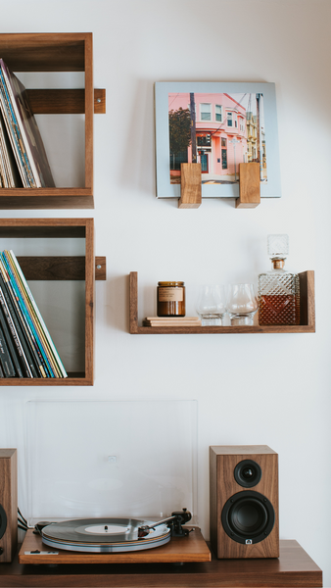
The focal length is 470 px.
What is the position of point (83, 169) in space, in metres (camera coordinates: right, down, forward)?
(-0.27, -0.41, 1.57)

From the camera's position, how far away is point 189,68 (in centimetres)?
161

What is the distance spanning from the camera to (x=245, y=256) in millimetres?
1606

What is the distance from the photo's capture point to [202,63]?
161cm

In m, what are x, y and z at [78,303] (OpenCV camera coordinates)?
(-0.27, 0.03, 1.44)

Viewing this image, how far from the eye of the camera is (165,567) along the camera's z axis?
4.26 ft

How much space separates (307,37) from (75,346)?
4.29 feet

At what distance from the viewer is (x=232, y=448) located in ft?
4.86

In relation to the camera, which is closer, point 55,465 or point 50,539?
point 50,539

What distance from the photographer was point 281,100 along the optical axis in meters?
1.62

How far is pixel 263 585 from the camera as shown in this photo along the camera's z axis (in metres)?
1.26

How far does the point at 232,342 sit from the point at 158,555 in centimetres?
67

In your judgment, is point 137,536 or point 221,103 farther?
point 221,103

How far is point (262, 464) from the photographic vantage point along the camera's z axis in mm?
1368

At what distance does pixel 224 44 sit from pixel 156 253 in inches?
29.8

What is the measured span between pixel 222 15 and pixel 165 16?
0.20 metres

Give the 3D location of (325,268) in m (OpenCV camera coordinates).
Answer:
(0.55, -0.09, 1.62)

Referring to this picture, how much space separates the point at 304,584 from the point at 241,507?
247 millimetres

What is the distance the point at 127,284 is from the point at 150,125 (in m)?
0.54

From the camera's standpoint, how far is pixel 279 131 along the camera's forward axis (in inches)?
63.9
